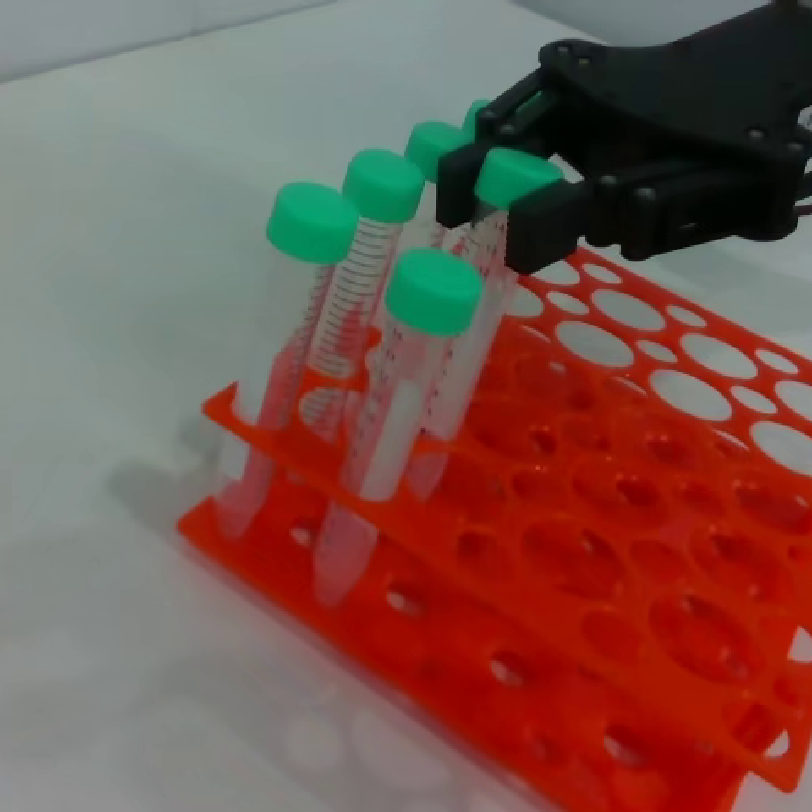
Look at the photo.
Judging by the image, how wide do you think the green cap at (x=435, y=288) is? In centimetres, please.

About 2.0cm, judging by the image.

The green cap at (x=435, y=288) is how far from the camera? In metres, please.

About 0.232m from the camera.

